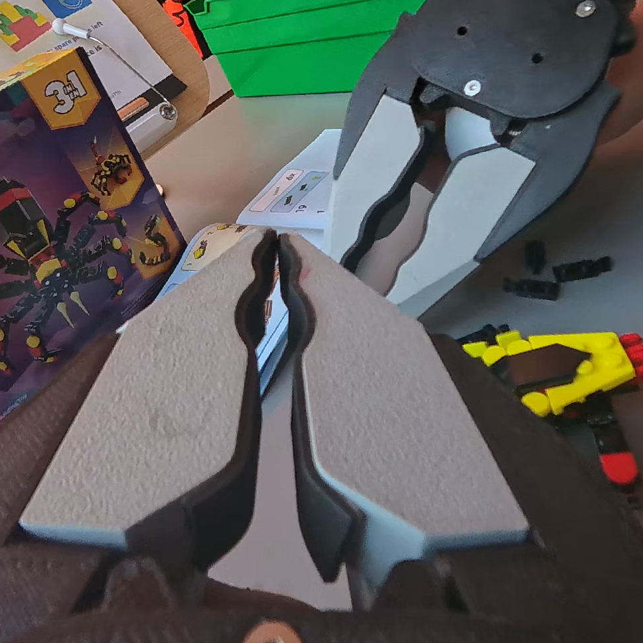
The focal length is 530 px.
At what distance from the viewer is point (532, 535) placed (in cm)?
6.9

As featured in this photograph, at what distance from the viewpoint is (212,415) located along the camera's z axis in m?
0.080

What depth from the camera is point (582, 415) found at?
0.175 meters

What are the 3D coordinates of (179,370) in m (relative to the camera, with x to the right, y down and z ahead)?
(-0.024, 0.008, 0.087)

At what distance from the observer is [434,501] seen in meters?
0.071

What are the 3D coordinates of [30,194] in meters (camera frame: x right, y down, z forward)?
(-0.141, -0.062, 0.241)

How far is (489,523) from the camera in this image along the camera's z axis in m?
0.069

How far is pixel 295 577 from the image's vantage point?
0.181m

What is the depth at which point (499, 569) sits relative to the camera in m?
0.065

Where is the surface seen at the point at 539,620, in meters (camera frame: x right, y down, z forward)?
(0.022, 0.031, 0.061)

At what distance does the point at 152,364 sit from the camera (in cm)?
8.7

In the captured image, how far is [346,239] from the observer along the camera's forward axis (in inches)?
8.89
